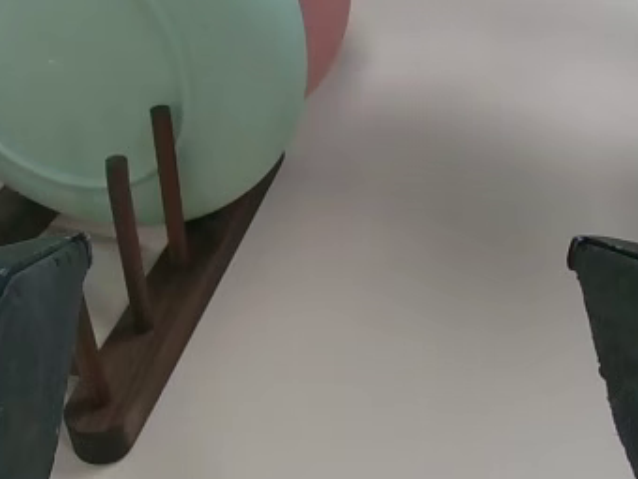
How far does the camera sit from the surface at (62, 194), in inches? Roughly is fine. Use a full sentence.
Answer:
The surface at (62, 194) has a depth from the camera of 12 inches.
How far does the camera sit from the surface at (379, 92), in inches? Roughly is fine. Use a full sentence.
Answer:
The surface at (379, 92) has a depth from the camera of 18 inches.
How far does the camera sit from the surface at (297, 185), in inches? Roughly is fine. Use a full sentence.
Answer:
The surface at (297, 185) has a depth from the camera of 15 inches.
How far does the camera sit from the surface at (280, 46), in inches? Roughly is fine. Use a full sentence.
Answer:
The surface at (280, 46) has a depth from the camera of 10 inches.
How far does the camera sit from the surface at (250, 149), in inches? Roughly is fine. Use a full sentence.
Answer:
The surface at (250, 149) has a depth from the camera of 11 inches.
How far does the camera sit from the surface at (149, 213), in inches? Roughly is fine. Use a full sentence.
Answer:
The surface at (149, 213) has a depth from the camera of 12 inches.
